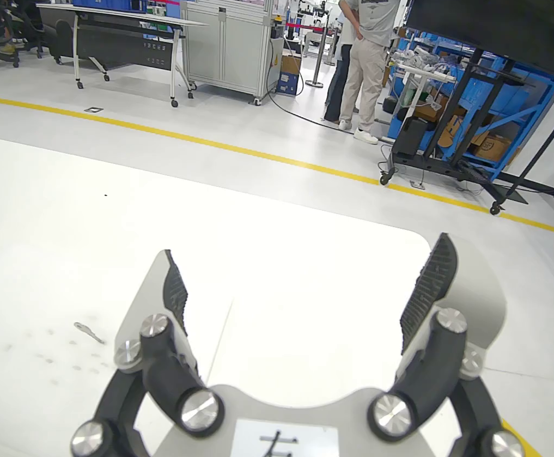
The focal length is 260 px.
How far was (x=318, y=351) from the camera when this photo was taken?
0.298 metres

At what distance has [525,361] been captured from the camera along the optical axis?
3.401 feet

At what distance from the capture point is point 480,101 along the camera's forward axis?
2.133 meters

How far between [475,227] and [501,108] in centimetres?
136.3

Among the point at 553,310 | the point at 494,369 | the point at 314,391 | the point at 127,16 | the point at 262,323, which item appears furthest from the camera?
the point at 127,16

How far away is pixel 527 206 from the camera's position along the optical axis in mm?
2184

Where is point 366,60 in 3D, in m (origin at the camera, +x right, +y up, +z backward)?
(0.925, 1.693, -2.528)

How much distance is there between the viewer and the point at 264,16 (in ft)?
8.502

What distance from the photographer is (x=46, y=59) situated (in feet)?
11.088

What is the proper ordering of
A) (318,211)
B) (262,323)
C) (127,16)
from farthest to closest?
(127,16), (318,211), (262,323)

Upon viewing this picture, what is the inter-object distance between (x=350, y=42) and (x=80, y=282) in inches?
129.89

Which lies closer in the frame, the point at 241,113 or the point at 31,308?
the point at 31,308

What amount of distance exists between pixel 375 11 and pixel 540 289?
2637 mm

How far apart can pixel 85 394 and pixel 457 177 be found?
2741 mm

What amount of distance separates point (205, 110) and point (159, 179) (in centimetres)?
255.1

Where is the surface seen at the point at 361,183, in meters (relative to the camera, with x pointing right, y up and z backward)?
(0.706, 0.363, -2.038)

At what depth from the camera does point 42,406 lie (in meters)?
0.223

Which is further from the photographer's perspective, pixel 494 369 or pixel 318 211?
pixel 494 369

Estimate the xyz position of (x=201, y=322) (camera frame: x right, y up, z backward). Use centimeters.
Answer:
(-8.5, -11.0, -30.5)

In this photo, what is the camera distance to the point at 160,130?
2279 millimetres

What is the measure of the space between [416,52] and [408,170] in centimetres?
157.0

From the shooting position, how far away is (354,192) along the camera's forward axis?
195.1 centimetres

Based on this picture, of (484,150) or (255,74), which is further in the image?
(255,74)
